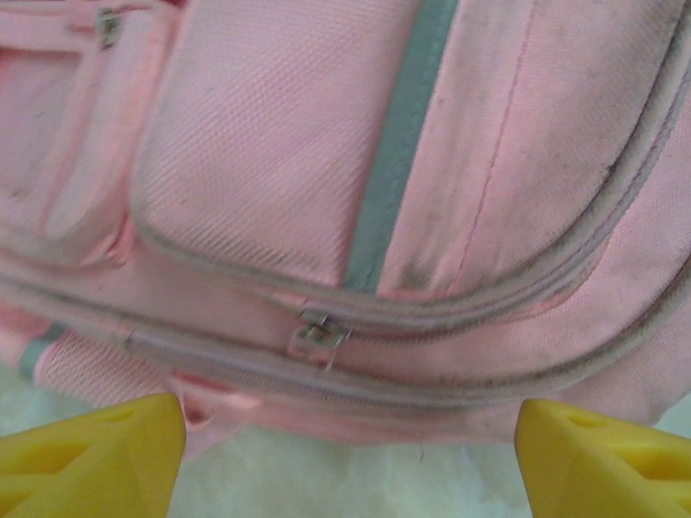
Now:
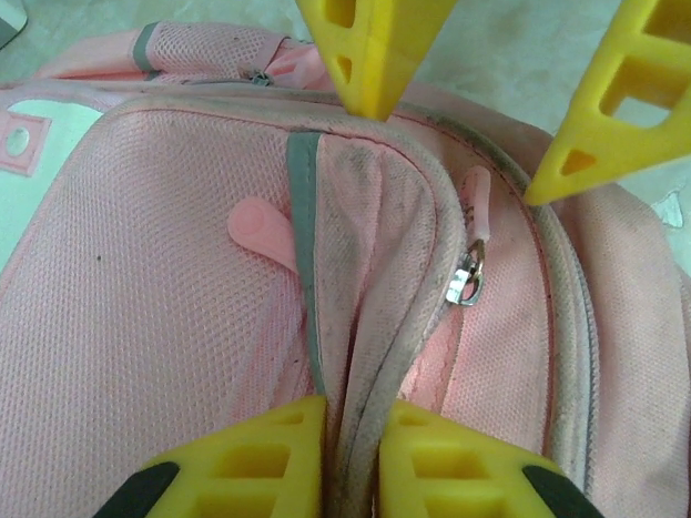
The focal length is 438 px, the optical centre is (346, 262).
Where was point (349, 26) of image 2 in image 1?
out of view
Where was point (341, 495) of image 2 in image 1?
moved
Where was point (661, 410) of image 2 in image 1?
out of view
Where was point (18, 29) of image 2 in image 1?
out of view
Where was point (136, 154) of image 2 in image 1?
out of view
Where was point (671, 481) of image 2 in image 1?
out of view
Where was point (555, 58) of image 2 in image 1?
out of view
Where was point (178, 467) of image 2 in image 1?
on the gripper
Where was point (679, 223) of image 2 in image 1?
out of view
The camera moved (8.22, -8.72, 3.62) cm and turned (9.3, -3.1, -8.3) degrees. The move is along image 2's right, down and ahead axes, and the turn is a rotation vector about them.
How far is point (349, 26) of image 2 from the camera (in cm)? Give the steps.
Same point in image 1: out of view, so can't triangulate
Depth by eye ~ 10.2 cm
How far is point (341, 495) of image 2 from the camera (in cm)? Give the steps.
Same point in image 1: it moved, so can't triangulate
Depth by eye ~ 7.2 cm
